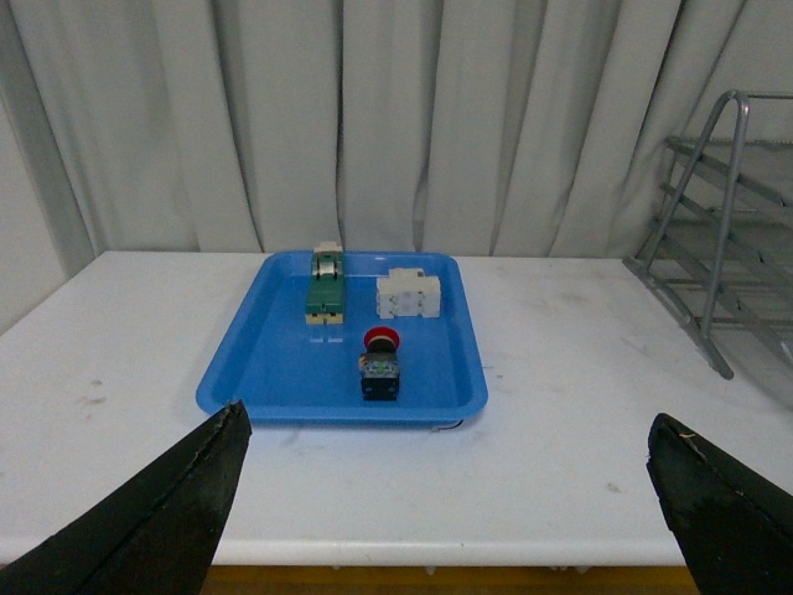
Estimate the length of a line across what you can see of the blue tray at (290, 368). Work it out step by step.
True size ≈ 26.3 cm
Opposite edges: (225, 335), (474, 340)
Apparent size = sqrt((474 - 225)^2 + (340 - 335)^2) = 249 px
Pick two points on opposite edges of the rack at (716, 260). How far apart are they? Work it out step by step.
True size ≈ 27.7 cm
Opposite edges: (708, 119), (708, 357)
Apparent size = 357 - 119 = 238 px
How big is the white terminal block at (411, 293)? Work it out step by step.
True size ≈ 7.6 cm
Opposite edges: (377, 293), (440, 293)
Apparent size = 440 - 377 = 63 px
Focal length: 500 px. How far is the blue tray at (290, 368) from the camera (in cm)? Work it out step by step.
Depth = focal length * true size / apparent size = 500 * 26.3 / 249 = 52.8 cm
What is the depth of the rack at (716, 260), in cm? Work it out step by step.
Depth = focal length * true size / apparent size = 500 * 27.7 / 238 = 58.2 cm
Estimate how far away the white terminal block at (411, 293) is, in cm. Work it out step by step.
Depth = focal length * true size / apparent size = 500 * 7.6 / 63 = 60.3 cm
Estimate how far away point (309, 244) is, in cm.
74.8
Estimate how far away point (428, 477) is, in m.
0.41
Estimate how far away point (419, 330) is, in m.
0.59
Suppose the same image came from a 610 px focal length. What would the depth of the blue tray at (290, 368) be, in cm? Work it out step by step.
Depth = focal length * true size / apparent size = 610 * 26.3 / 249 = 64.4 cm
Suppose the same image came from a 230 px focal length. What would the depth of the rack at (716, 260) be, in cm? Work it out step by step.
Depth = focal length * true size / apparent size = 230 * 27.7 / 238 = 26.8 cm
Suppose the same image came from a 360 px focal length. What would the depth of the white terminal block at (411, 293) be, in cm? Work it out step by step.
Depth = focal length * true size / apparent size = 360 * 7.6 / 63 = 43.4 cm
